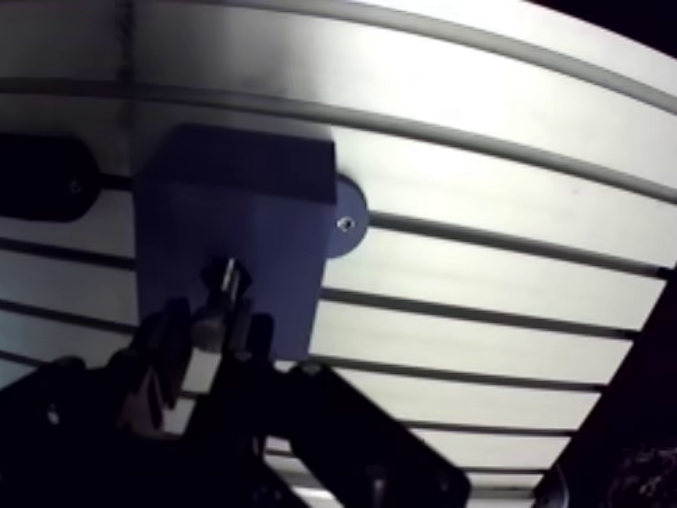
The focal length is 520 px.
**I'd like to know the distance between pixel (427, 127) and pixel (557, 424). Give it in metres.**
roughly 0.249 m

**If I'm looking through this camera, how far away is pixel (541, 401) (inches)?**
roughly 13.3 in

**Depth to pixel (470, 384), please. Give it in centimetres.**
roughly 32.6 cm

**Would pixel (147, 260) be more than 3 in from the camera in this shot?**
yes

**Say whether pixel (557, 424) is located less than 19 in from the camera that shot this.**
yes

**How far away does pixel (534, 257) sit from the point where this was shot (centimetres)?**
roughly 27.5 cm

